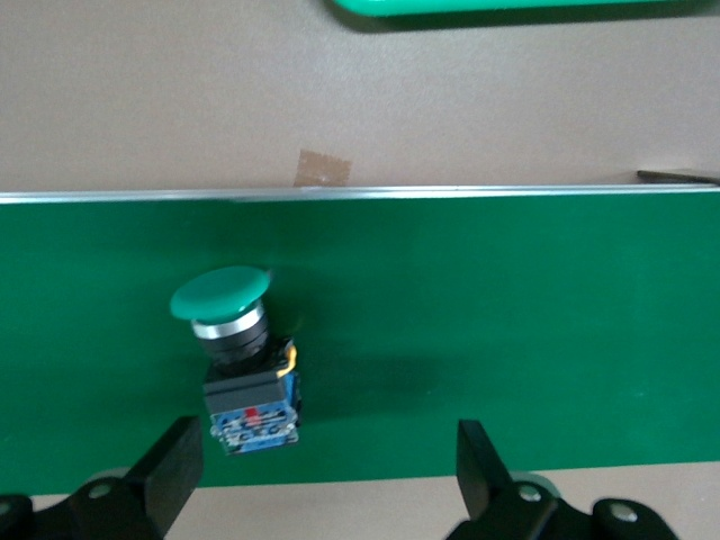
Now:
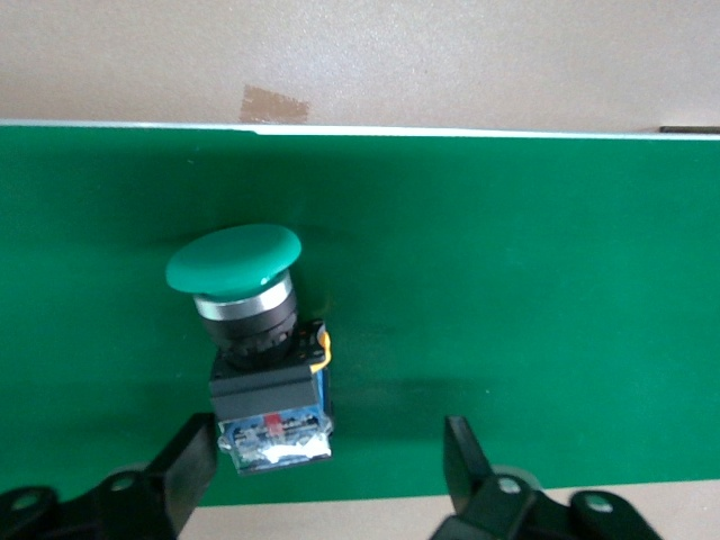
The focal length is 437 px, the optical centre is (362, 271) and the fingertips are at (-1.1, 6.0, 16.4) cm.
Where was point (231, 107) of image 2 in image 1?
[290, 166]
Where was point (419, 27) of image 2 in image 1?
[437, 101]
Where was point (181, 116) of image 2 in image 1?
[250, 174]
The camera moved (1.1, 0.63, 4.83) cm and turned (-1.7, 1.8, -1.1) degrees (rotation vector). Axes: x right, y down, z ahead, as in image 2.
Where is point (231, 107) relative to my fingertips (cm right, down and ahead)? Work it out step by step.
In image 1: (290, 166)
Lens distortion: small
With the camera's turn undone = (290, 166) rotated by (1.7, -1.8, 1.1) degrees = (277, 150)
Shift in x = 277 - 231 = 46 px
Pixels from centre = 277 - 362 = -85 px
Depth = (focal length * move right - pixels from centre * move ahead) / shift = (437 * 1.1 - (-85) * 4.83) / 46 = (480.7 - (-410.55)) / 46 = 891.25 / 46 = 19.4 cm
Right of the camera = (x - centre x) * depth / focal length = (231 - 362) * 19.4 / 437 = -5.8 cm
Down from the camera = (y - centre y) * depth / focal length = (107 - 271) * 19.4 / 437 = -7.3 cm
Offset = (right, down, depth) - fingertips = (-5.8, -7.3, 19.4) - (-1.1, 6.0, 16.4) = (-4.7, -13.3, 3.0) cm
Between the fingers? no
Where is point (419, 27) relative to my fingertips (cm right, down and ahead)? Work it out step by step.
In image 1: (437, 101)
Lens distortion: small
With the camera's turn undone = (437, 101) rotated by (1.7, -1.8, 1.1) degrees = (427, 88)
Shift in y = 88 - 27 = 61 px
Pixels from centre = 88 - 271 = -183 px
Depth = (focal length * move down - pixels from centre * move ahead) / shift = (437 * 0.63 - (-183) * 4.83) / 61 = (275.31 - (-883.89)) / 61 = 1159.2 / 61 = 19.0 cm
Right of the camera = (x - centre x) * depth / focal length = (419 - 362) * 19.0 / 437 = 2.5 cm
Down from the camera = (y - centre y) * depth / focal length = (27 - 271) * 19.0 / 437 = -10.6 cm
Offset = (right, down, depth) - fingertips = (2.5, -10.6, 19.0) - (-1.1, 6.0, 16.4) = (3.6, -16.6, 2.6) cm
Between the fingers? no
